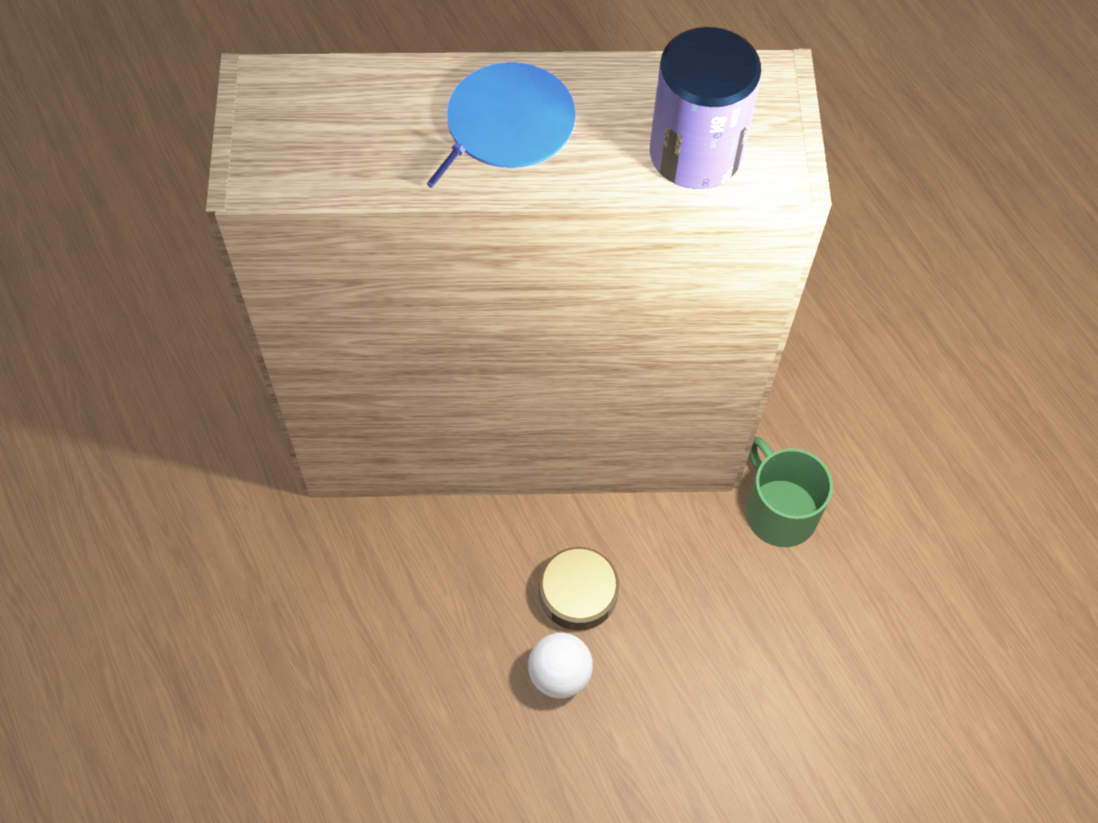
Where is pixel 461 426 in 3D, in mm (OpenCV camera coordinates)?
(-88, 15, 1465)

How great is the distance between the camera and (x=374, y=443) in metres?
1.495

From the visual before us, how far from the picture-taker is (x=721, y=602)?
1.570m

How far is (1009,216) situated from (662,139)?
2.783ft

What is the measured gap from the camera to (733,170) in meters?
1.131

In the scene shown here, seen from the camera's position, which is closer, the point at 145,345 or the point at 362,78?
the point at 362,78

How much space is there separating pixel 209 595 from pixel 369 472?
8.56 inches

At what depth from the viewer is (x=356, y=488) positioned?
5.245 feet

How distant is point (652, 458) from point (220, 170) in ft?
1.959

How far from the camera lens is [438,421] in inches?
57.19

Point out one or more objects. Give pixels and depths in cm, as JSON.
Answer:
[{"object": "mug", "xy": [788, 493], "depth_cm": 162.4}]

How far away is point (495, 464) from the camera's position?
1.551m

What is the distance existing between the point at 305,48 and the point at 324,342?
73.5 cm

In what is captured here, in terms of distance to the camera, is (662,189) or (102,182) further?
(102,182)

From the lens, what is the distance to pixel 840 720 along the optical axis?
4.967ft

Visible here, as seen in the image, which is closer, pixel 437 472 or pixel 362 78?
pixel 362 78

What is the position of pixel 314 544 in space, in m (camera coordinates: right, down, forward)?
(-0.257, 0.146, 1.593)

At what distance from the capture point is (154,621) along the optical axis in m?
1.551
